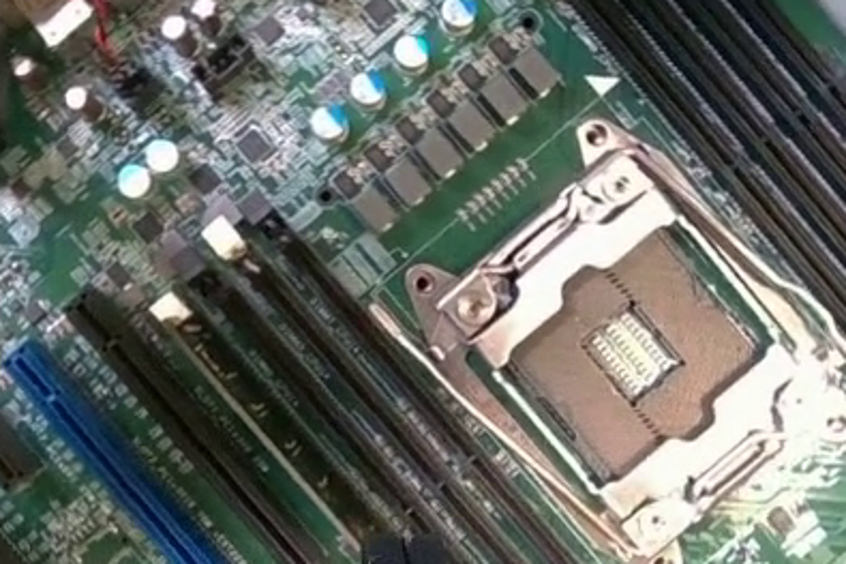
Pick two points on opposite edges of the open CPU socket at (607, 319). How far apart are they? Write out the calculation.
Actual span ~ 8.9 cm
Opposite edges: (521, 228), (764, 485)
Span in the image = sqrt((764 - 521)**2 + (485 - 228)**2) = 354 px
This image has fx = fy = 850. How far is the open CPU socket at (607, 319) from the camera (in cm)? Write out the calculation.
Distance = focal length * actual span / span in the image = 850 * 8.9 / 354 = 21.4 cm
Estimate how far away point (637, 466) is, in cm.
20.8
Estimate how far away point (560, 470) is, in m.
0.210
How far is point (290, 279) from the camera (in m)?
0.211
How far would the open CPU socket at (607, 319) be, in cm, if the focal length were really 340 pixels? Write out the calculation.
Distance = focal length * actual span / span in the image = 340 * 8.9 / 354 = 8.5 cm
